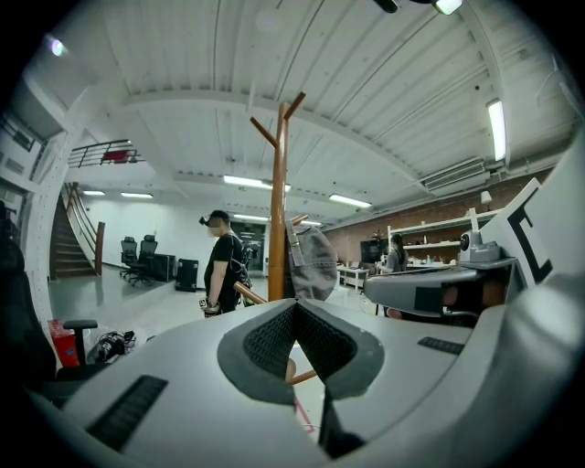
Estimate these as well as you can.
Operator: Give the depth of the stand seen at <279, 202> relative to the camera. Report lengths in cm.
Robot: 28.5 centimeters
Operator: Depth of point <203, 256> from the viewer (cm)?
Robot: 351.4 centimeters
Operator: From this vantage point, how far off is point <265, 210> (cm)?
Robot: 491.5 centimeters
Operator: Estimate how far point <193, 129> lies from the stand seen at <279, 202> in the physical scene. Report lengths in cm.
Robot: 229.9 centimeters
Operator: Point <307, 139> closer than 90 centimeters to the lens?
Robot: no
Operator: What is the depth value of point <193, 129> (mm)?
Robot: 1424 millimeters
